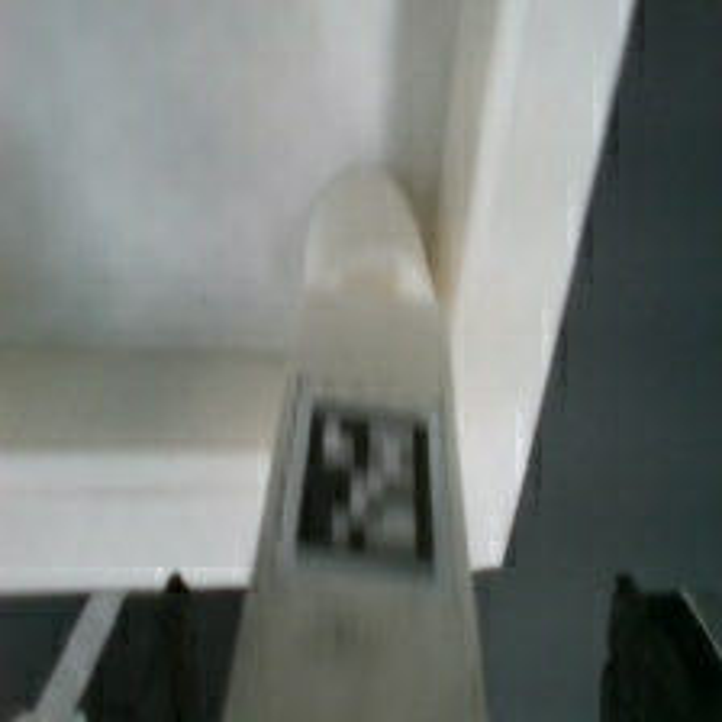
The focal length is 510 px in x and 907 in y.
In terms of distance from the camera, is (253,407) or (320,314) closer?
(320,314)

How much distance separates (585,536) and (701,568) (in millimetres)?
59

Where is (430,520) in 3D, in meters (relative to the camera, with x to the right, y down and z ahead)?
(0.011, 0.015, 0.084)

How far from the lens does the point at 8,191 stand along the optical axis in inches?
4.91

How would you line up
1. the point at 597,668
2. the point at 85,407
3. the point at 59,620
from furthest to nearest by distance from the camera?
the point at 597,668 → the point at 59,620 → the point at 85,407

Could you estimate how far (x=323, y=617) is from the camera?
74 millimetres

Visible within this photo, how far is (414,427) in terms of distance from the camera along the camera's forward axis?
93mm

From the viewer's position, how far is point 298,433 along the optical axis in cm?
9.1

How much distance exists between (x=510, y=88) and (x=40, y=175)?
0.364ft

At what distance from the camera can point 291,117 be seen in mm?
127

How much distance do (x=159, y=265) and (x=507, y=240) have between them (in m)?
0.090

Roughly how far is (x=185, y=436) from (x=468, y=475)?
0.076 meters

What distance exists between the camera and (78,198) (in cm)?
12.8

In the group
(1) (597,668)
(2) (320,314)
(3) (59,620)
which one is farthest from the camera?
(1) (597,668)

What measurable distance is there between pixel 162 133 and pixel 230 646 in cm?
11.7

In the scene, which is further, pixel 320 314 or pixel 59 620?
pixel 59 620

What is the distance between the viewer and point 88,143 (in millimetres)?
123

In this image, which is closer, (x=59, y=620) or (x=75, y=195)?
(x=75, y=195)

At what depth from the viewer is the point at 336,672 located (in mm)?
70

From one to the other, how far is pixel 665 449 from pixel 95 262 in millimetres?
191

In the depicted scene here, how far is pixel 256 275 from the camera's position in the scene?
141 mm

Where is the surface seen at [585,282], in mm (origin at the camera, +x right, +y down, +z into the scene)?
(67, -13, 157)

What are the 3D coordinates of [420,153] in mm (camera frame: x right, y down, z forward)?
(14, -30, 134)
